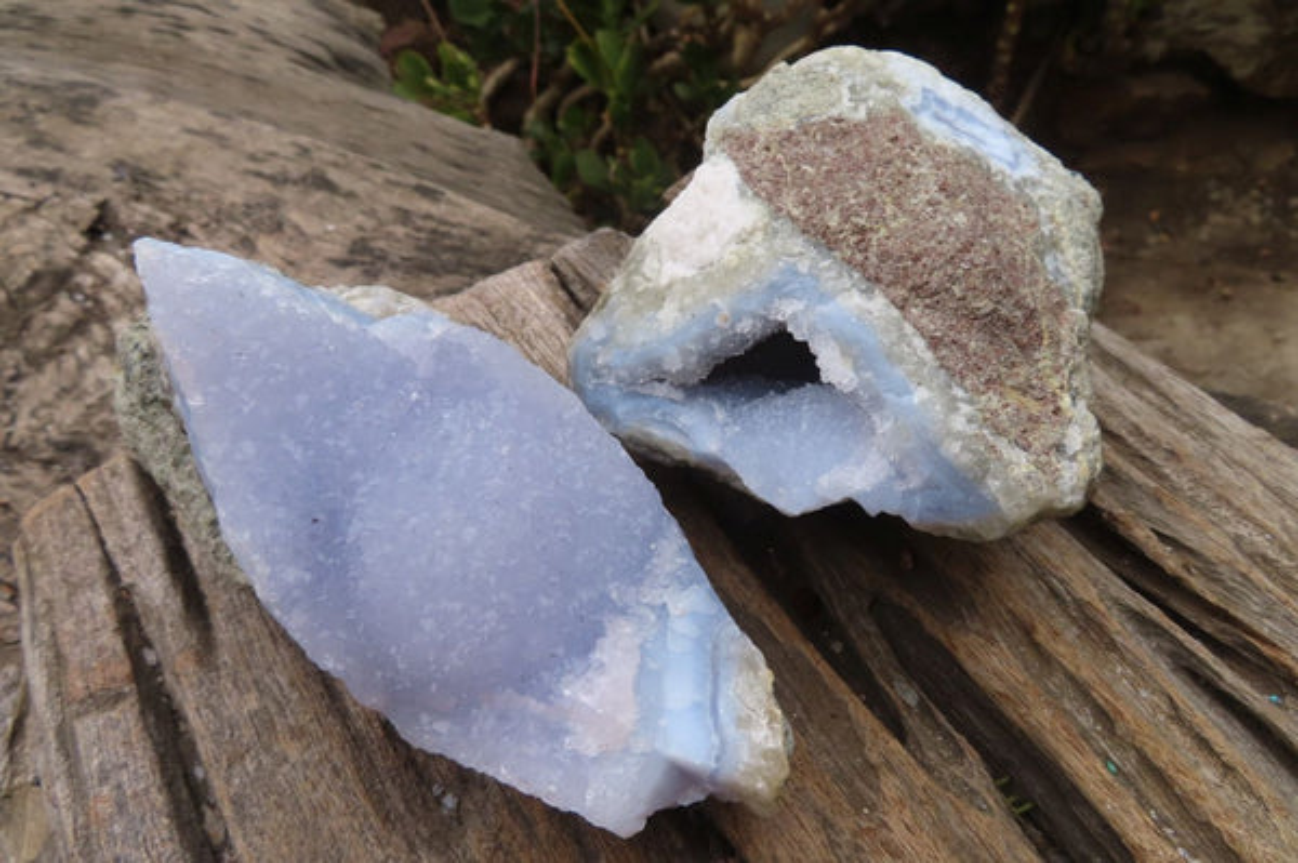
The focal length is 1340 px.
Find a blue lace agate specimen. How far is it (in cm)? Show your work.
Position in the image: (459, 546)
Opposite edges: (135, 247), (771, 799)
Size in pixels = √((771 − 135)² + (799 − 247)²) = 842 px
True size ≈ 12.0 cm
Depth = focal length × true size ÷ size in pixels = 1340 × 12.0 ÷ 842 = 19.1 cm
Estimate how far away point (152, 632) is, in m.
0.227
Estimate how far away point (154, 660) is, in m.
0.225
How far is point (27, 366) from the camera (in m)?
0.258
